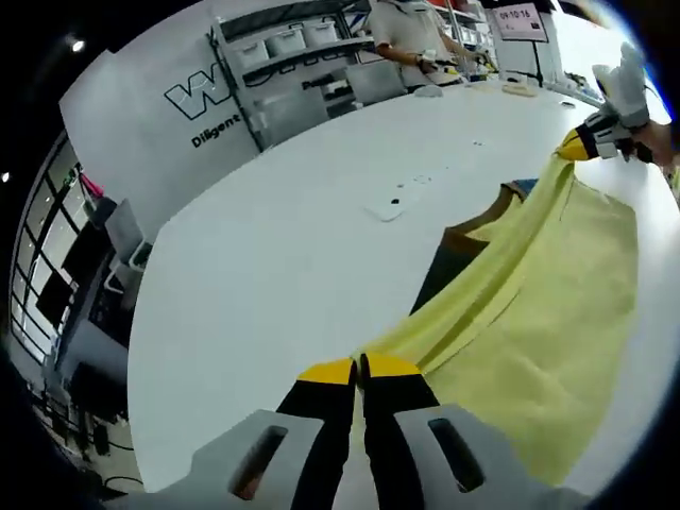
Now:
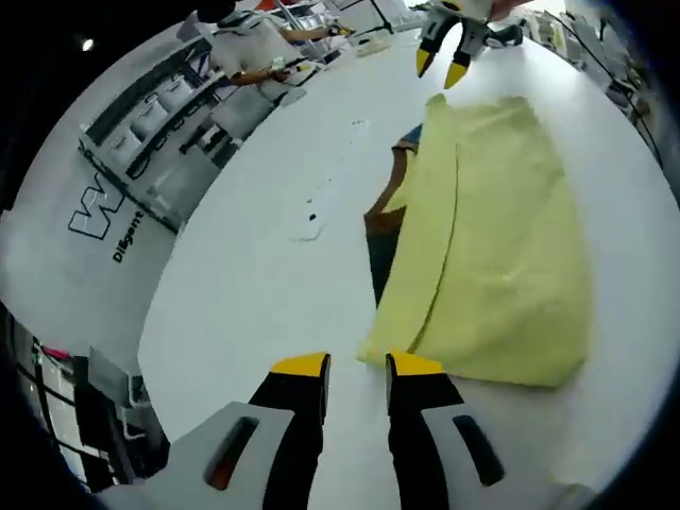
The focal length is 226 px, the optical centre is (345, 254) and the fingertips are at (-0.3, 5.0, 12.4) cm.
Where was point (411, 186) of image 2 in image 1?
[503, 227]
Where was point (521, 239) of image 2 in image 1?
[567, 348]
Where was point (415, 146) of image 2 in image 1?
[524, 195]
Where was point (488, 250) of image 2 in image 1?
[535, 335]
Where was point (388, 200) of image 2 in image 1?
[476, 227]
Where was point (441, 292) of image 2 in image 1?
[473, 342]
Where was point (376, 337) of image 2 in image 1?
[393, 340]
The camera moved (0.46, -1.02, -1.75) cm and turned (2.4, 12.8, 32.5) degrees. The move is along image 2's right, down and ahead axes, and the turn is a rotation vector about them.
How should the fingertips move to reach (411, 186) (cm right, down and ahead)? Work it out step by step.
Same point in image 1: (503, 227)
Lens distortion: too large to triangulate
Depth ≈ 22.4 cm
Right of the camera ≈ 7.0 cm
Down from the camera ≈ -7.2 cm
Offset = (right, down, depth) − fingertips = (7.0, -7.2, 22.4) − (-0.3, 5.0, 12.4) = (7.3, -12.2, 10.0) cm
Between the fingers? no
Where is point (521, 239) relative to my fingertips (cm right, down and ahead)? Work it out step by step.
Same point in image 1: (567, 348)
Lens distortion: too large to triangulate
Depth ≈ 14.1 cm
Right of the camera ≈ 14.1 cm
Down from the camera ≈ -1.2 cm
Offset = (right, down, depth) − fingertips = (14.1, -1.2, 14.1) − (-0.3, 5.0, 12.4) = (14.4, -6.2, 1.7) cm
Between the fingers? no
